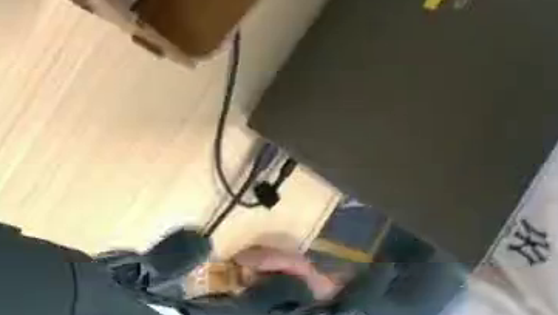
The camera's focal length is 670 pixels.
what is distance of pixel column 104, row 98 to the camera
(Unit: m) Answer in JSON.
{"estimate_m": 0.45}
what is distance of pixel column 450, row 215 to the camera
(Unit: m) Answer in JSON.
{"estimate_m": 0.40}
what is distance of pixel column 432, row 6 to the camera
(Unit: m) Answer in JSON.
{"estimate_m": 0.48}
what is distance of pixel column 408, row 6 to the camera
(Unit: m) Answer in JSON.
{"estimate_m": 0.50}
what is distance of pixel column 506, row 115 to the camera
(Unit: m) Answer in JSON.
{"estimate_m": 0.40}
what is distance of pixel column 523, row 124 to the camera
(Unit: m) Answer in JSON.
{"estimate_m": 0.39}
